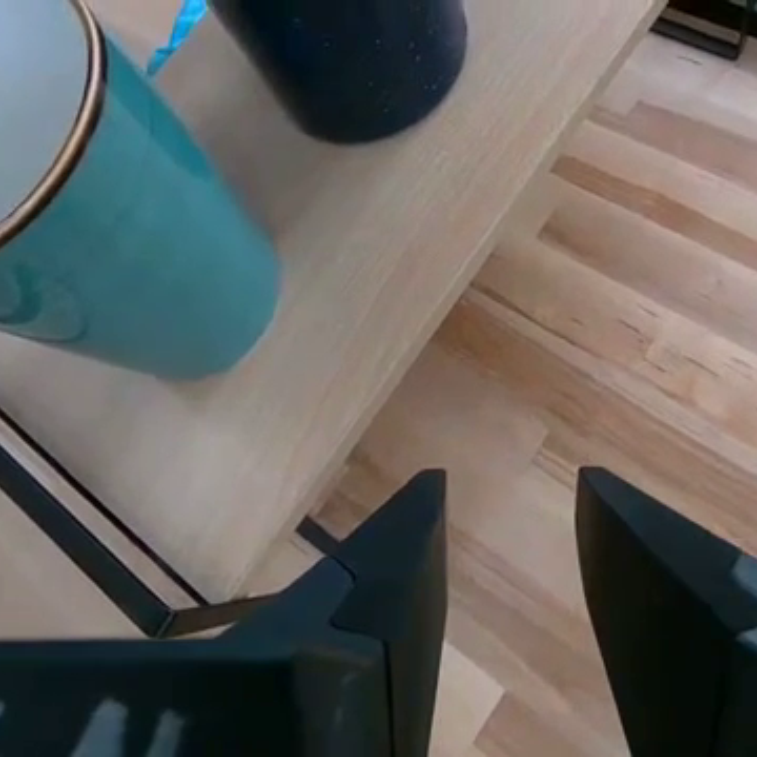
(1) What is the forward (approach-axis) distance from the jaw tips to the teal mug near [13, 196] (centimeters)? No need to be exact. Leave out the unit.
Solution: 7
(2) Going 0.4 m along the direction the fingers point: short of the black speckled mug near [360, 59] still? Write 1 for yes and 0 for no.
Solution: 0
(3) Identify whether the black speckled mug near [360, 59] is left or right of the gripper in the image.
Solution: left
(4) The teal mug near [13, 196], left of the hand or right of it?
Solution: left
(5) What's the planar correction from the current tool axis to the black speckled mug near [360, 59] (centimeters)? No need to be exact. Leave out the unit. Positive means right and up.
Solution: (-4, 8)
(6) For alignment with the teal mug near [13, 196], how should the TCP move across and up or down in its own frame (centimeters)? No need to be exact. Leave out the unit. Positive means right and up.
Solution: (-12, 4)
